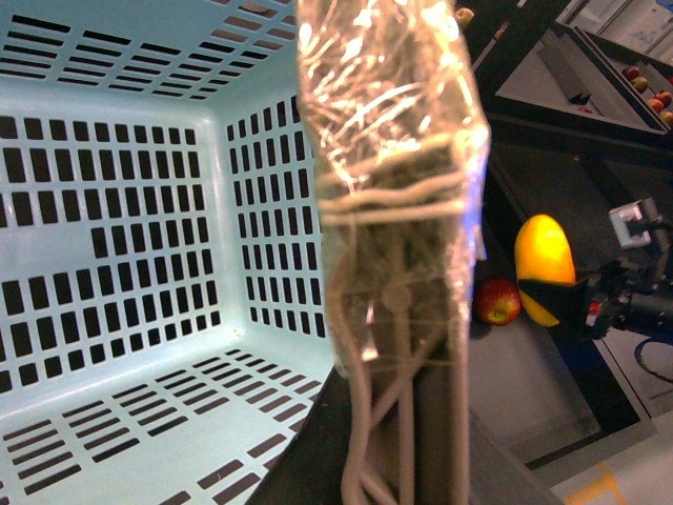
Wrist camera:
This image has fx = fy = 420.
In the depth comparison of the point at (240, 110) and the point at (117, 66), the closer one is the point at (117, 66).
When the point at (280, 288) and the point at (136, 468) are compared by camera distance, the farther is the point at (280, 288).
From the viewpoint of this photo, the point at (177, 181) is 33 cm away.
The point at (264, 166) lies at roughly 32 cm from the camera.
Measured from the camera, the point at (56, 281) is 28 cm away.
